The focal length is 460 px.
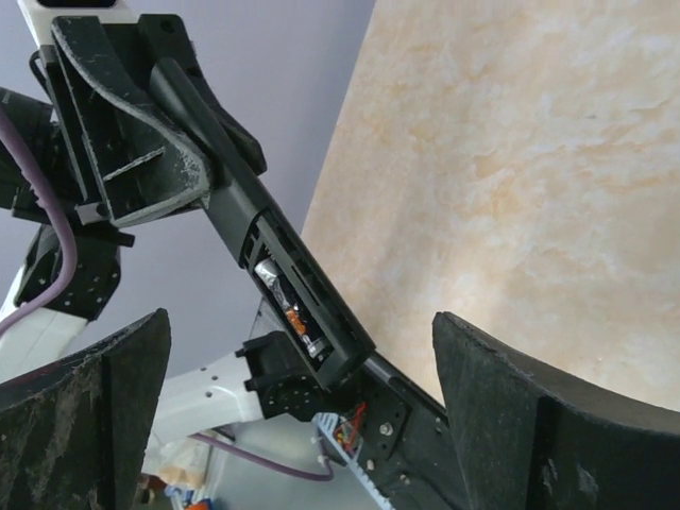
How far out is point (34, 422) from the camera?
72 mm

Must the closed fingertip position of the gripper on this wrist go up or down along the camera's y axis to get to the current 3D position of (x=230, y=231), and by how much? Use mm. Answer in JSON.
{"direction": "up", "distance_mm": 31}

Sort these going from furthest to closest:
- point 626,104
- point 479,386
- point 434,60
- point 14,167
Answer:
point 434,60 > point 626,104 > point 14,167 > point 479,386

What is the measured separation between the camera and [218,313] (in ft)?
2.629

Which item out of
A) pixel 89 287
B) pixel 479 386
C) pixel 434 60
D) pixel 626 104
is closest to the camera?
pixel 479 386

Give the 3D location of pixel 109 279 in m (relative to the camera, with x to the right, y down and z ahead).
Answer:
(-0.167, 0.018, 0.324)

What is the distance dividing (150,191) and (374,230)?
0.427 m

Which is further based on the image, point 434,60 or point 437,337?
point 434,60

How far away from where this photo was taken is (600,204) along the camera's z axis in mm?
382

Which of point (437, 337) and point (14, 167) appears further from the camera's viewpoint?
point (14, 167)

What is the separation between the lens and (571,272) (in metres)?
0.392

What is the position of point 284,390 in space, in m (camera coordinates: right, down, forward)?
(-0.058, 0.141, 0.474)

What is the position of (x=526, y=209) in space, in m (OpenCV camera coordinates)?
(0.173, -0.042, 0.437)

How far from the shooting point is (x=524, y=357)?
10.7 cm

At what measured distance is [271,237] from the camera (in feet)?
0.526

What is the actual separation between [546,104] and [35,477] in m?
0.476

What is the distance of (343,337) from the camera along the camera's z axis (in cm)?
14.7

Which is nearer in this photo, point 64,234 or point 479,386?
point 479,386

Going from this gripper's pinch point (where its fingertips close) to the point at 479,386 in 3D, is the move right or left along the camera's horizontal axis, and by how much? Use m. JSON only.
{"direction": "right", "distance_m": 0.046}

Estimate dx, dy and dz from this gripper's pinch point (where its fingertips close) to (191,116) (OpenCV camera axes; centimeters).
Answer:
(-4.6, -7.7, 3.2)

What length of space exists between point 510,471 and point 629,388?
306 mm

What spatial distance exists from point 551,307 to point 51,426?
1.300 feet

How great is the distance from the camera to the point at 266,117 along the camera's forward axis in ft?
2.435

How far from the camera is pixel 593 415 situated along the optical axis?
0.073 metres

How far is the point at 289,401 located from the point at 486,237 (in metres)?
0.262

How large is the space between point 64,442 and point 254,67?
713 millimetres

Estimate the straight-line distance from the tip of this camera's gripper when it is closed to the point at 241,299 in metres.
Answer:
0.691
